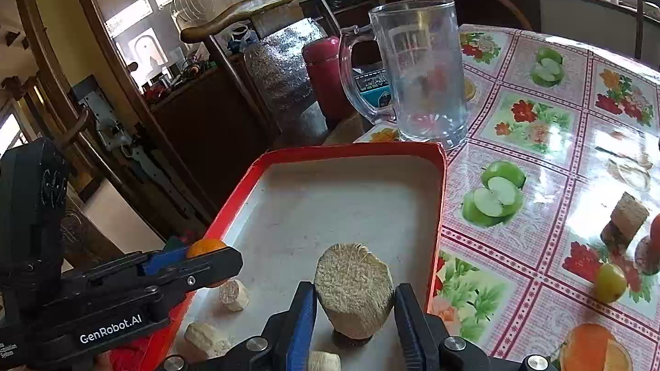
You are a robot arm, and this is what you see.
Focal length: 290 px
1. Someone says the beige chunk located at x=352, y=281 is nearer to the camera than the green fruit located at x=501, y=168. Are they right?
yes
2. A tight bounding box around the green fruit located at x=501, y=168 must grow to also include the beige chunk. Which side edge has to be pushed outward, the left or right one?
left
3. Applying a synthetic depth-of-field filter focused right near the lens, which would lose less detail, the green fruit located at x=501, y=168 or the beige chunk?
the beige chunk
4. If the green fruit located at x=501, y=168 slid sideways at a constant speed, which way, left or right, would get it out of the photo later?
left
